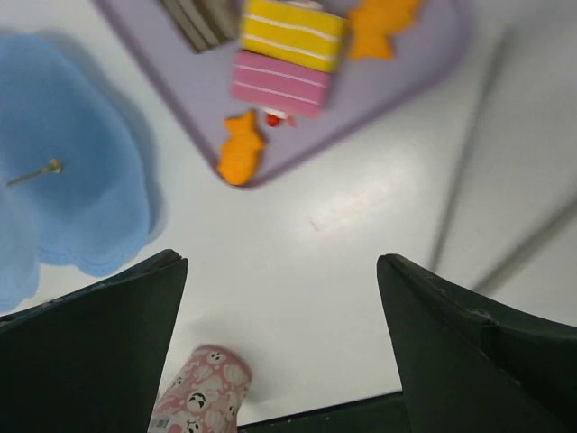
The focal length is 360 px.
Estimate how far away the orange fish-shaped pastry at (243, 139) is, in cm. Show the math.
Physical size ~ 6.2 cm
Opposite edges: (236, 185), (248, 111)
Size in pixels = sqrt((248 - 236)**2 + (185 - 111)**2) = 75 px
Distance = focal length * physical size / size in pixels = 360 * 6.2 / 75 = 29.8 cm
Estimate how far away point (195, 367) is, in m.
0.408
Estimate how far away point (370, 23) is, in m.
0.223
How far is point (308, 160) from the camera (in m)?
0.291
